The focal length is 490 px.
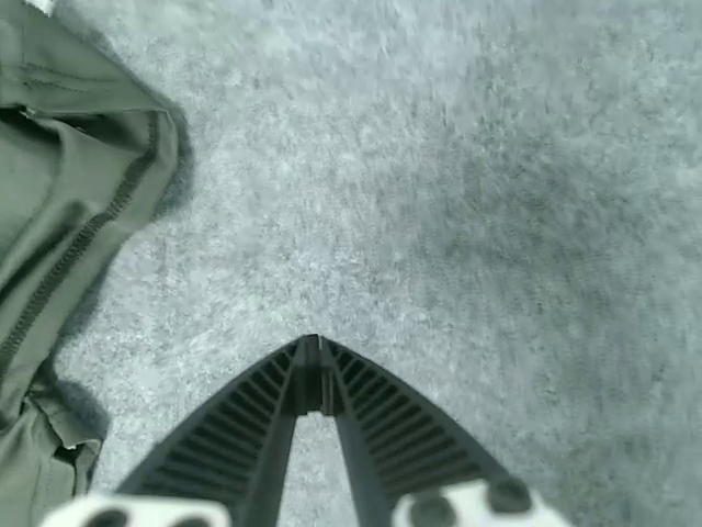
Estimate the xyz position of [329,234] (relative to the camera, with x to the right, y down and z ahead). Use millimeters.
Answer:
(-9, -14, 227)

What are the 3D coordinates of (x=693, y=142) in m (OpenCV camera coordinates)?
(0.148, -0.052, 0.213)

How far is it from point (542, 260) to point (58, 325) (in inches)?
8.45

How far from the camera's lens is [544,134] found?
0.219m

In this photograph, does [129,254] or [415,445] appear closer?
[415,445]

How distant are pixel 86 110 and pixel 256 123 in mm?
75

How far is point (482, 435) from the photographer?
0.725ft

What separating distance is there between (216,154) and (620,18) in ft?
0.620

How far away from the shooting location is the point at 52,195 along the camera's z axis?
0.656 feet

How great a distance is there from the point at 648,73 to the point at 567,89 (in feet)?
0.114

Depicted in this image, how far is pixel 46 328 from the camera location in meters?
0.215

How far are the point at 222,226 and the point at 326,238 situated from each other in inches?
1.95

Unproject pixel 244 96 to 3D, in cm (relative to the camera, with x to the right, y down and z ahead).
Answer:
(-4.9, -7.8, 23.0)

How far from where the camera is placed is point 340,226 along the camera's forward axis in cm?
22.7

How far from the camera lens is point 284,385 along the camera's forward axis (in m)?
0.115

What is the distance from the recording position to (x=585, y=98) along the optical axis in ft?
0.713

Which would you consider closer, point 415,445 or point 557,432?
point 415,445

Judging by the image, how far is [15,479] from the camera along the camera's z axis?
229mm

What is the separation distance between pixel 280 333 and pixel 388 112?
0.369 feet

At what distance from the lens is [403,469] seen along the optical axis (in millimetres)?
86

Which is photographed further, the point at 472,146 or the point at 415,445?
the point at 472,146
